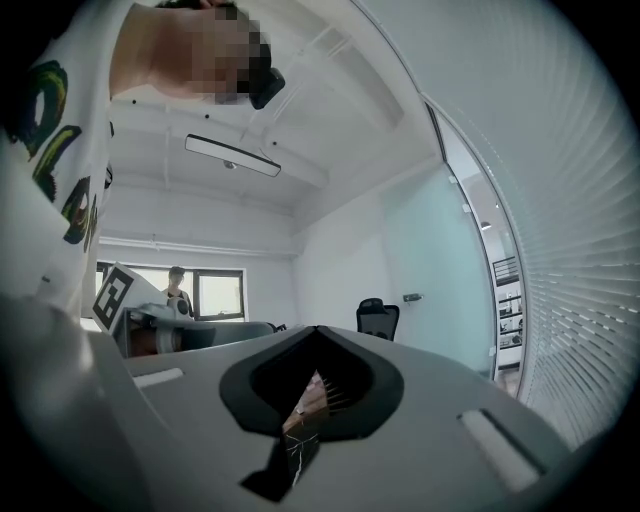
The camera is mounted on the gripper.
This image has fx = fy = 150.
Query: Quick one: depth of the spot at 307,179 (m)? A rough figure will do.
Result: About 2.6 m
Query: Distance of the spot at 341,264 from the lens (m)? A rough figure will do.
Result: About 2.4 m
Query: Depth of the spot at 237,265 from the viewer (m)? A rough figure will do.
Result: About 2.8 m
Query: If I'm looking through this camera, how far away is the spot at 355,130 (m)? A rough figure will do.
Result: About 2.0 m
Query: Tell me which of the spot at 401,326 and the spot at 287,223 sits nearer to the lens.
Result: The spot at 401,326
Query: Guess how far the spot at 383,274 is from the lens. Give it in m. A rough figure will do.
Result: About 1.8 m
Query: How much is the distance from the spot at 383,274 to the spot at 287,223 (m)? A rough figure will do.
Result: About 2.5 m
